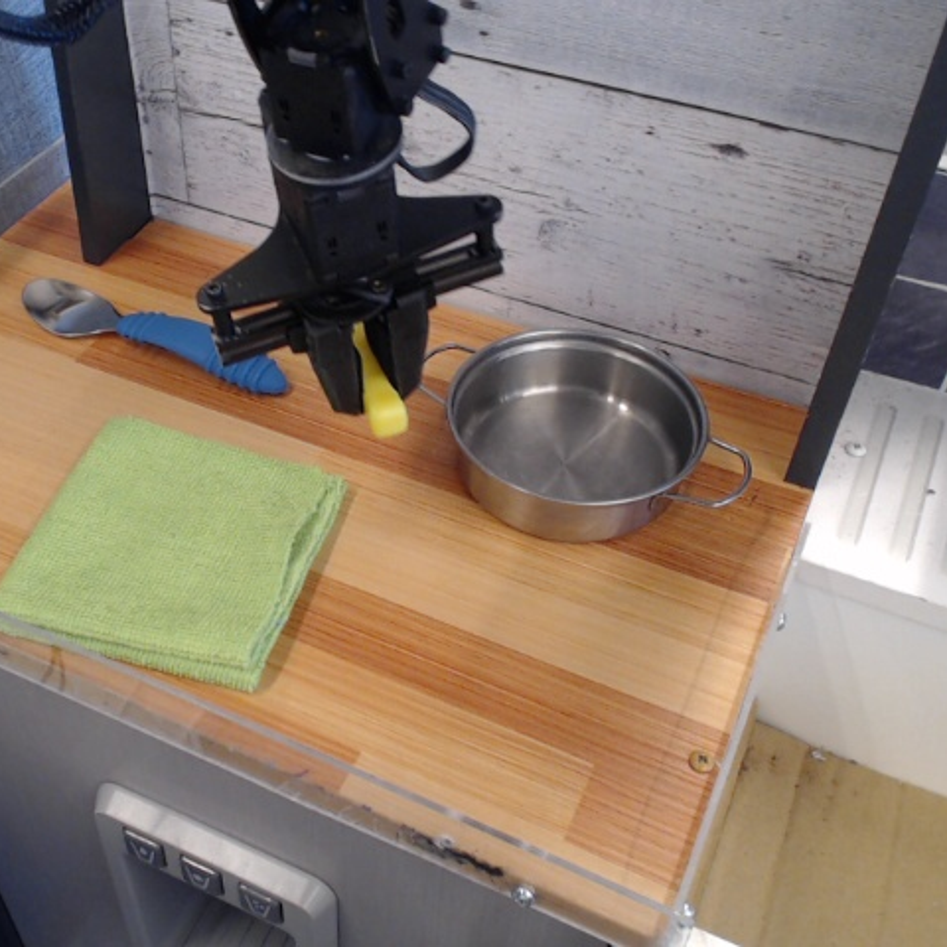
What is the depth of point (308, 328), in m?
0.383
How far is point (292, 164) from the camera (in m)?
0.339
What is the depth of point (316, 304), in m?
0.387
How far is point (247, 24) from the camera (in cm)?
31.9
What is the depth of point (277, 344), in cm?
39.5
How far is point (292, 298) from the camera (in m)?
0.387
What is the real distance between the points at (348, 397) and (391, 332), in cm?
2.8
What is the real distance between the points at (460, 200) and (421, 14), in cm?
7.9
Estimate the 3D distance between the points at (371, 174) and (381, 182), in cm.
1.5
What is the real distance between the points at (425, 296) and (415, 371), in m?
0.036
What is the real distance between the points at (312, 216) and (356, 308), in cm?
5.0
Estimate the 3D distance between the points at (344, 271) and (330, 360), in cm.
3.5
